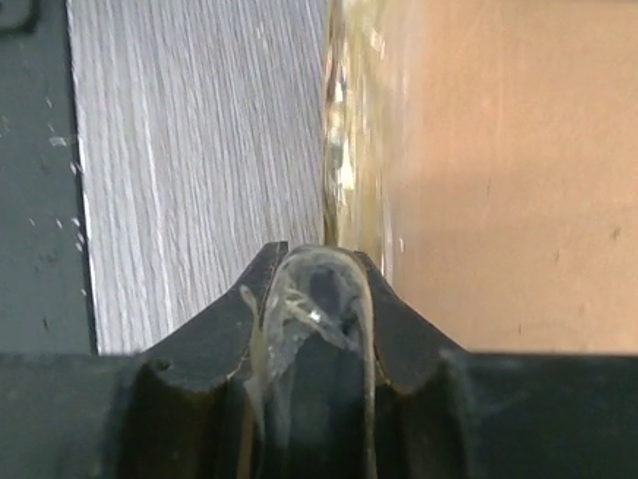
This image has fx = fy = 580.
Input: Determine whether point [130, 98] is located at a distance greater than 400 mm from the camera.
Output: no
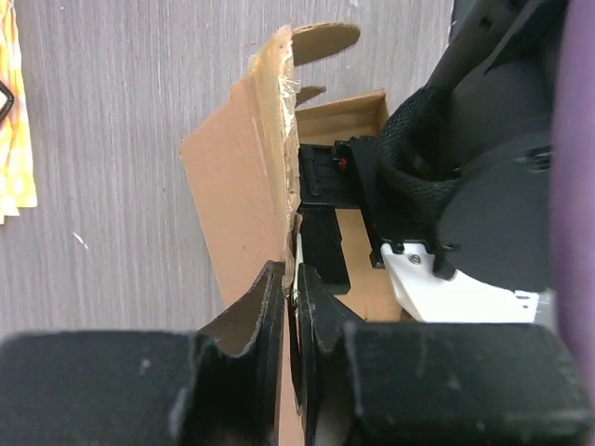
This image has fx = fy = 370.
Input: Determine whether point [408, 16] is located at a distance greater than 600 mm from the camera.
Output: no
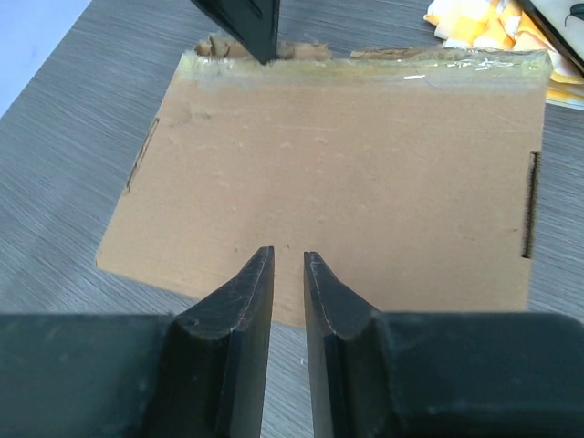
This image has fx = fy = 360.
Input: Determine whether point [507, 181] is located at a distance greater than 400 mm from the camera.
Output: no
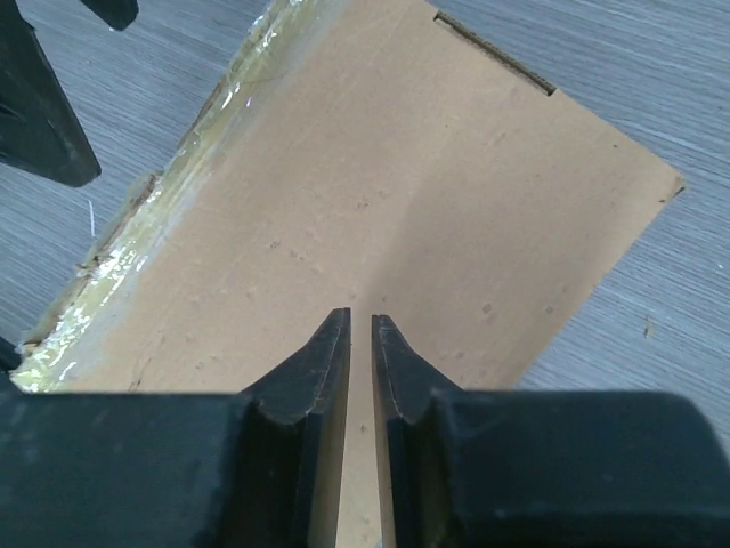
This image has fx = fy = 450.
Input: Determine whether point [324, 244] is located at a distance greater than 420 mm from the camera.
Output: no
